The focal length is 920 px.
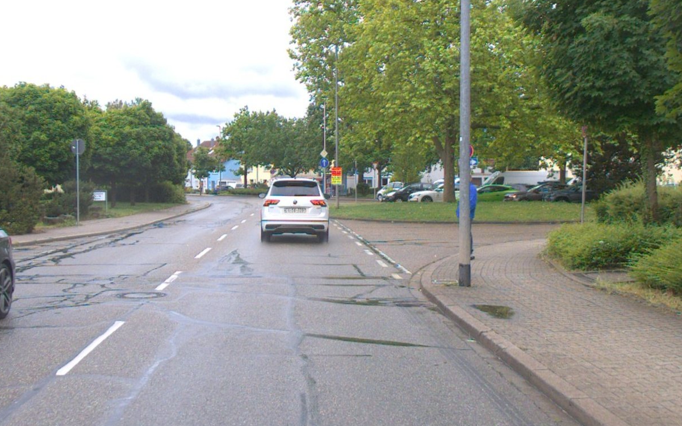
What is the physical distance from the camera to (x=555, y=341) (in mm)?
8882

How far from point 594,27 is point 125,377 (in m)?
11.8

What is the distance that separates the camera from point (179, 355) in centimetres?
812

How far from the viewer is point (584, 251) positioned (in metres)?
15.1

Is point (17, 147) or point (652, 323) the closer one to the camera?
point (652, 323)

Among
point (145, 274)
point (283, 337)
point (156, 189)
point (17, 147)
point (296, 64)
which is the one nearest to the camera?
point (283, 337)

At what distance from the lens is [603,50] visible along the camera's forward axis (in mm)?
16992

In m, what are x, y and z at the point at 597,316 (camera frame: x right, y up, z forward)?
(2.79, -1.07, 10.27)

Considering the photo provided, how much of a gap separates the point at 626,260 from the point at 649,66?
4.57 meters

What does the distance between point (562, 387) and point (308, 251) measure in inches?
541

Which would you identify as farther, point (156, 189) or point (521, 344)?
point (156, 189)

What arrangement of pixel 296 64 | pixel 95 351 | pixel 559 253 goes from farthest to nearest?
pixel 296 64
pixel 559 253
pixel 95 351

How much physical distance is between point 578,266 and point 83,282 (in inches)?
316

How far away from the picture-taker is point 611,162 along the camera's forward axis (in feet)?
149

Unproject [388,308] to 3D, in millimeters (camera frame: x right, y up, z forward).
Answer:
(591, -1131, 11533)

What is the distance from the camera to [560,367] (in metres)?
7.48

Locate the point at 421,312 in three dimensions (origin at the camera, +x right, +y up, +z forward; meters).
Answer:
(0.98, -1.15, 11.27)

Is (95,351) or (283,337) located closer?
(95,351)

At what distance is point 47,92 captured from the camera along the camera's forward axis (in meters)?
41.7

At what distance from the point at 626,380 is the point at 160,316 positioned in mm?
5503

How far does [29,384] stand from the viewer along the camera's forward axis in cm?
690

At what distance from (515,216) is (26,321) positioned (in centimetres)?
3061

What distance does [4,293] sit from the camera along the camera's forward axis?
10.5 metres
